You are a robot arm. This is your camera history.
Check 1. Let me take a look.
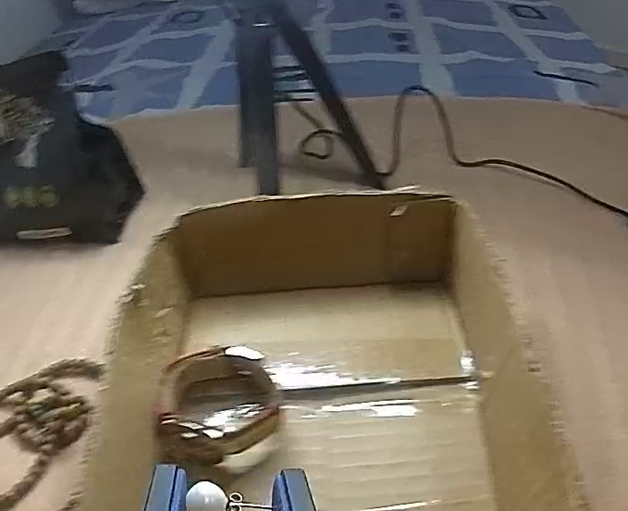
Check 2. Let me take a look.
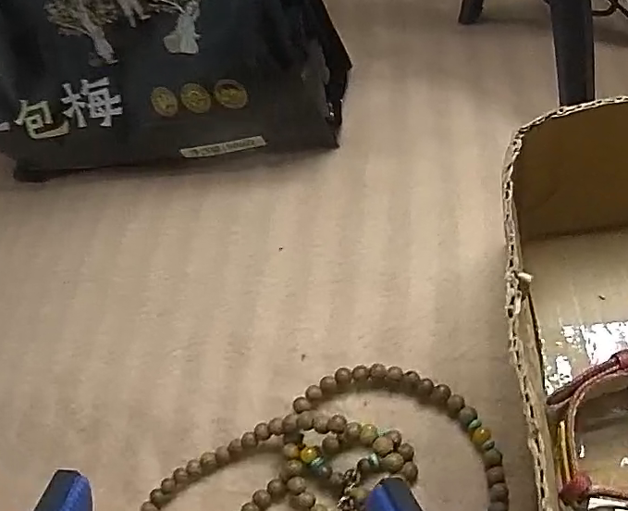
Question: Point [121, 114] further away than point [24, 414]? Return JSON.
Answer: {"result": true}

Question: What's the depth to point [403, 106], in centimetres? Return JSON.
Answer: {"result_cm": 29.1}

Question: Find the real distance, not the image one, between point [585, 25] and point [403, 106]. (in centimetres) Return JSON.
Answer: {"result_cm": 10.8}

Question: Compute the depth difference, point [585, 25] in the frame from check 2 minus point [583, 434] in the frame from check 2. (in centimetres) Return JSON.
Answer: {"result_cm": 4.2}

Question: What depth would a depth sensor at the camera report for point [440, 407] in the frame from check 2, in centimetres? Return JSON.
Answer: {"result_cm": 19.8}

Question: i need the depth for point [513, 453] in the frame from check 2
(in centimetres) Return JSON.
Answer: {"result_cm": 18.1}

